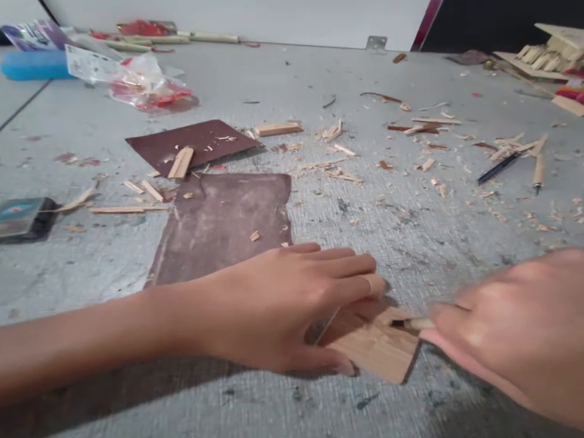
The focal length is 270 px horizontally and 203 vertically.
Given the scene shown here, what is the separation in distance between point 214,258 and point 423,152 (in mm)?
359

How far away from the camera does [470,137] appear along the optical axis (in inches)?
17.23

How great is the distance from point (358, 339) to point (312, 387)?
0.179 ft

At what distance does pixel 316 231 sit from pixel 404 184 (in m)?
0.158

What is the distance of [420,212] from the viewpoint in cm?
31.3

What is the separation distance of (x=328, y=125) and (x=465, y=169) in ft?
0.759

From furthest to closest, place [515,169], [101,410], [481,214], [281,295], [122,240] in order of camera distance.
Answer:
[515,169], [481,214], [122,240], [101,410], [281,295]

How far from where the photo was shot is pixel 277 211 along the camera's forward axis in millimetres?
307

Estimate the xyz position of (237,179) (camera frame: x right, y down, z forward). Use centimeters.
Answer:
(-6.4, -6.3, 34.4)

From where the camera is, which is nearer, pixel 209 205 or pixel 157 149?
pixel 209 205

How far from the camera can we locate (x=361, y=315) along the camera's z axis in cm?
21.0

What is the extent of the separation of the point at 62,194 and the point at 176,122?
206 millimetres

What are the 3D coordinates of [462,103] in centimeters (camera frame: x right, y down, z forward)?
(34.3, -30.9, 52.2)

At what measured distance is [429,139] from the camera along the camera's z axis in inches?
16.83

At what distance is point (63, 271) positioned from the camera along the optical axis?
262 millimetres

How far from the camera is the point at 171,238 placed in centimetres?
28.2

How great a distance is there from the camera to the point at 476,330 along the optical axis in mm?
93

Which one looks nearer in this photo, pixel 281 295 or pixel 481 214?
pixel 281 295

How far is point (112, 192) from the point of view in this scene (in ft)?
1.083

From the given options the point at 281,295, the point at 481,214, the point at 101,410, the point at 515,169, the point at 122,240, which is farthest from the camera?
the point at 515,169

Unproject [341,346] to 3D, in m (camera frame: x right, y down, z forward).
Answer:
(0.038, 0.128, 0.194)

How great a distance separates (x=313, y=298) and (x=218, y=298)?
0.055 metres
